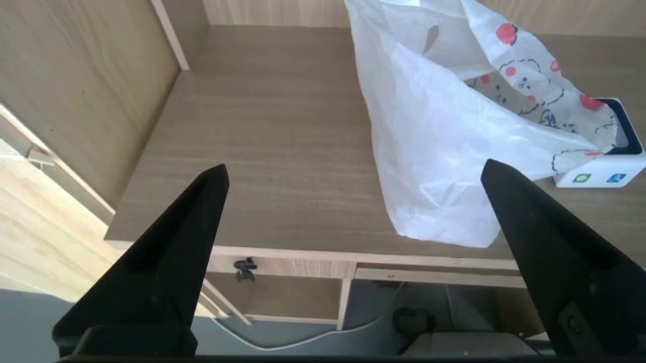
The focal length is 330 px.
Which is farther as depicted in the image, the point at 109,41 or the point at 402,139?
the point at 109,41

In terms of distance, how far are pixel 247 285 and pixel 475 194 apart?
0.75m

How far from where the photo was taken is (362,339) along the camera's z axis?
1001mm

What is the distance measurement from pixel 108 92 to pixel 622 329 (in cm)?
52.1

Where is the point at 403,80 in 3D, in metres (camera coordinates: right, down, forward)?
(0.075, -0.097, 0.296)

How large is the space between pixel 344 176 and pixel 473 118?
0.21 meters

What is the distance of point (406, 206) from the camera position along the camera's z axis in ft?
1.19

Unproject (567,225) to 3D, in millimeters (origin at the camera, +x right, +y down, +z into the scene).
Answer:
(64, 9, 86)

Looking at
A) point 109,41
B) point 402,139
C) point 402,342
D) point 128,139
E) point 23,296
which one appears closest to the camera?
point 402,139

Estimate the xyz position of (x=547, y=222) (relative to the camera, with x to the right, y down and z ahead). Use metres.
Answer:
(0.061, 0.009, 0.088)

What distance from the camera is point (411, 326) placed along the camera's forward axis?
101.9 centimetres

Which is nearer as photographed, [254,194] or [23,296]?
[254,194]

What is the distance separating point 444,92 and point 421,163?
0.07 metres

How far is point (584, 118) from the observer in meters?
0.36

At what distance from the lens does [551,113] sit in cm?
38.9

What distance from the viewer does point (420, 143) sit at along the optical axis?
0.31 meters

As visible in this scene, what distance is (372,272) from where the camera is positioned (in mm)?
510

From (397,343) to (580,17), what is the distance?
90.4 centimetres

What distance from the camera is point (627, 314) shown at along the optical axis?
0.225ft

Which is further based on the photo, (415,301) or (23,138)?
(415,301)

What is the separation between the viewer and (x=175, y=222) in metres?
0.09

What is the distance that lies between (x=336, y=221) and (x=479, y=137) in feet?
0.66

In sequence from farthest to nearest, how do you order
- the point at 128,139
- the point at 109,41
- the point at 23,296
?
the point at 23,296
the point at 128,139
the point at 109,41
